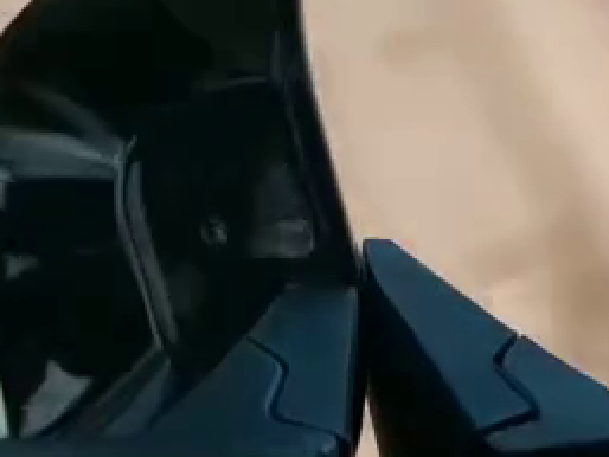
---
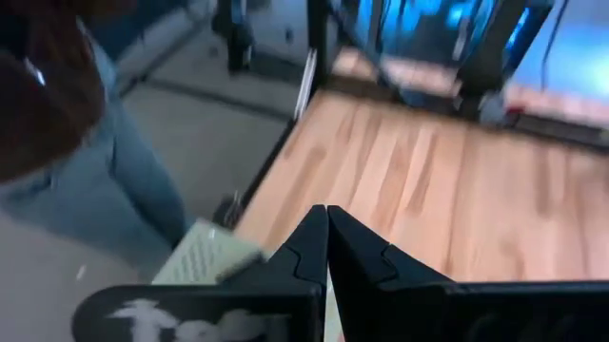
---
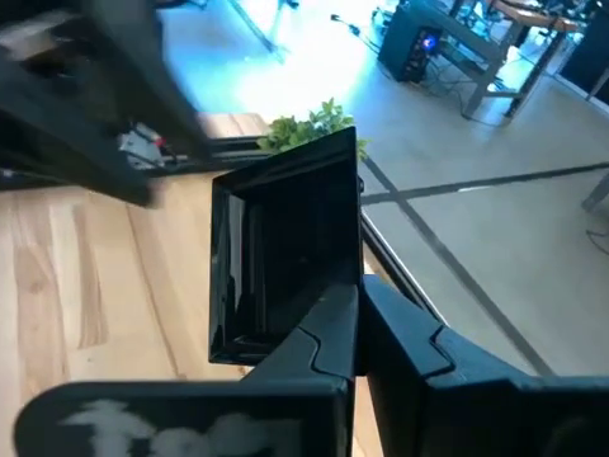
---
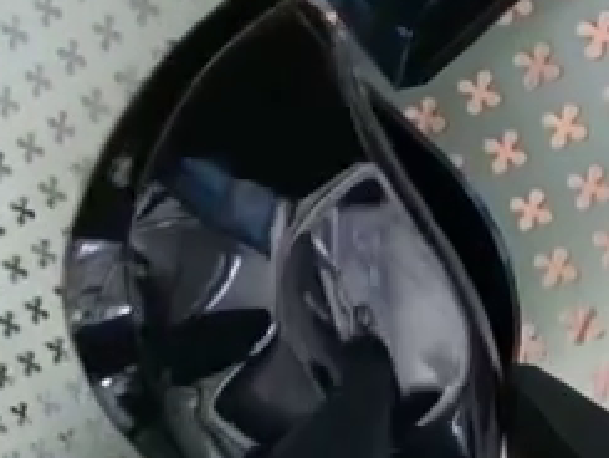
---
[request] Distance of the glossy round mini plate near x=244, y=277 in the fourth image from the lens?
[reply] 127 millimeters
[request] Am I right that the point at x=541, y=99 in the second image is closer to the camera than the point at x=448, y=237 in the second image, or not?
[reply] no
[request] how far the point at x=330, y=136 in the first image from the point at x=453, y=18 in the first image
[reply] 105 millimeters
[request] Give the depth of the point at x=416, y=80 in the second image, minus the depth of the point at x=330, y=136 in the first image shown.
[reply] 366 millimeters
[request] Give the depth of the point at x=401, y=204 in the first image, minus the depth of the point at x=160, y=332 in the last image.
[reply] 288 millimeters
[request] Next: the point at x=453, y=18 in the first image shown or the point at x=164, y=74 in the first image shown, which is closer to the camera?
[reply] the point at x=164, y=74 in the first image shown
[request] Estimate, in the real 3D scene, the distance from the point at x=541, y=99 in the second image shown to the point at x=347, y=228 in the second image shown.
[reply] 872 millimeters
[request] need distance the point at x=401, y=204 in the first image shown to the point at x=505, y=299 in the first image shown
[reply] 74 millimeters
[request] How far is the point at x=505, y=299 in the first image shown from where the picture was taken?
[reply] 402 millimeters
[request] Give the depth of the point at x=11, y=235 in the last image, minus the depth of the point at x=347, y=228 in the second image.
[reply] 116 millimeters
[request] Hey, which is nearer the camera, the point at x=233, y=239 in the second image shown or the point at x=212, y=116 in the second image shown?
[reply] the point at x=233, y=239 in the second image shown
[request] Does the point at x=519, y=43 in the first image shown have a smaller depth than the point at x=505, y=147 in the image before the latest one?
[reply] yes
